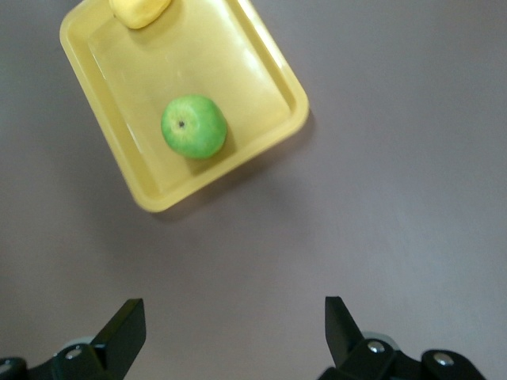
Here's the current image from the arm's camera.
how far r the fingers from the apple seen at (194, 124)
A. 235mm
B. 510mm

A.

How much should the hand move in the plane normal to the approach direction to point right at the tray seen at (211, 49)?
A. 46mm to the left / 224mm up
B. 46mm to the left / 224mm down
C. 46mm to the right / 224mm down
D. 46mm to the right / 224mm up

A.

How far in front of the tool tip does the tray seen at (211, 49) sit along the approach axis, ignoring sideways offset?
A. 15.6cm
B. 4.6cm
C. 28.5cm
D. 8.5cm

C.

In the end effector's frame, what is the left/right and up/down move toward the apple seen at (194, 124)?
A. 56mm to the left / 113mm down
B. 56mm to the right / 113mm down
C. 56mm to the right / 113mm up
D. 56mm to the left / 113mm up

D.

